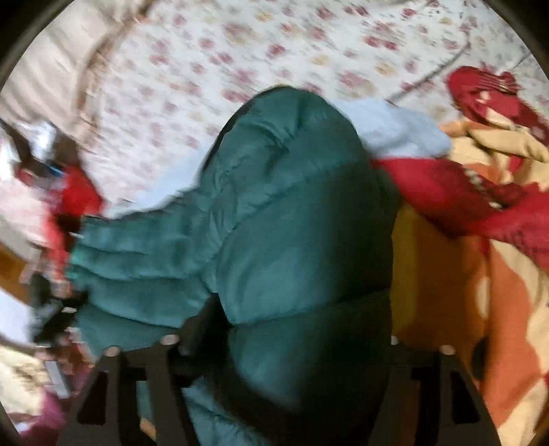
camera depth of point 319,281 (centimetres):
8
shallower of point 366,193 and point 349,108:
point 366,193
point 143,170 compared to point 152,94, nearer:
point 152,94
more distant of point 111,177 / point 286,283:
point 111,177
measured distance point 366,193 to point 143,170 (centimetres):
58
